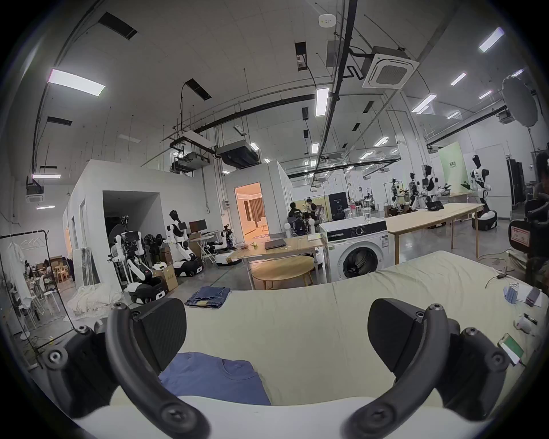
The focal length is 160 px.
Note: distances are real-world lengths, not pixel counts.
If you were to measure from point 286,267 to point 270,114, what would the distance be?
6463mm

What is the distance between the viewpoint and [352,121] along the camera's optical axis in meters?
6.836

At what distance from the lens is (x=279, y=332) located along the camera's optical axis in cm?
59.9

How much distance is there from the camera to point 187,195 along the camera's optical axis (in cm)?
527.6

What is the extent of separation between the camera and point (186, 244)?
3.428 metres

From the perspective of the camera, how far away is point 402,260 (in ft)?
6.845

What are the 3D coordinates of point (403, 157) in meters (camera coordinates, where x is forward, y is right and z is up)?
(4.844, 5.115, 2.511)

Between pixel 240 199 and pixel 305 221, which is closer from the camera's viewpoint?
pixel 305 221

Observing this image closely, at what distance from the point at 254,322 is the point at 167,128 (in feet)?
23.019

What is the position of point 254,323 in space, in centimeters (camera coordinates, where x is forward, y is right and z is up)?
(69.0, -9.7, -50.6)

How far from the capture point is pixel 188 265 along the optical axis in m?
3.167

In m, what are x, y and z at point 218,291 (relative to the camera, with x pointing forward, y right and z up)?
(1.047, -0.399, -0.509)

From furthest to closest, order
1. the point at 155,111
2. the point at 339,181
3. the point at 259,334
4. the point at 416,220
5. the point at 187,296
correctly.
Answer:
the point at 339,181
the point at 155,111
the point at 187,296
the point at 416,220
the point at 259,334

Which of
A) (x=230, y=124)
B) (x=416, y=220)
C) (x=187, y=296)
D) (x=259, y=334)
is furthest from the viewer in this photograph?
(x=230, y=124)

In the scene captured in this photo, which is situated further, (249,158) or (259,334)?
(249,158)

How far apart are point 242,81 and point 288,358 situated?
5.764 meters

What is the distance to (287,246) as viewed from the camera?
5.176ft

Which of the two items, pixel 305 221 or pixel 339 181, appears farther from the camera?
pixel 339 181

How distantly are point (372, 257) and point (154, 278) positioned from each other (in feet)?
10.417

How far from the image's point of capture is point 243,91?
4.125 metres

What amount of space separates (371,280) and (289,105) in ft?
22.328

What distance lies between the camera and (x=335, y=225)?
1541mm

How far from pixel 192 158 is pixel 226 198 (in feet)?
7.260
